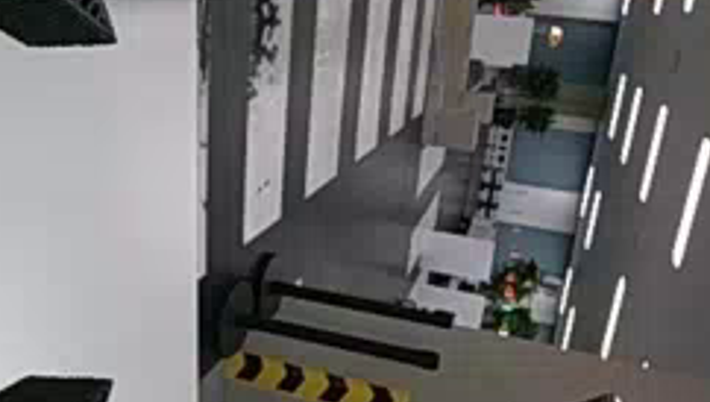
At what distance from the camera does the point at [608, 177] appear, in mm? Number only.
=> 11503
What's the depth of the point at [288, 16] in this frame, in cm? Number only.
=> 275.9
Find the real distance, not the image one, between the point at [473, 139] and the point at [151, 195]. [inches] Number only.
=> 252.4
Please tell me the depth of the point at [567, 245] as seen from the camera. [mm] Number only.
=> 15273
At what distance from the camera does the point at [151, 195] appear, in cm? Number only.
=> 59.8
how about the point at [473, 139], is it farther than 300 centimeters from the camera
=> yes
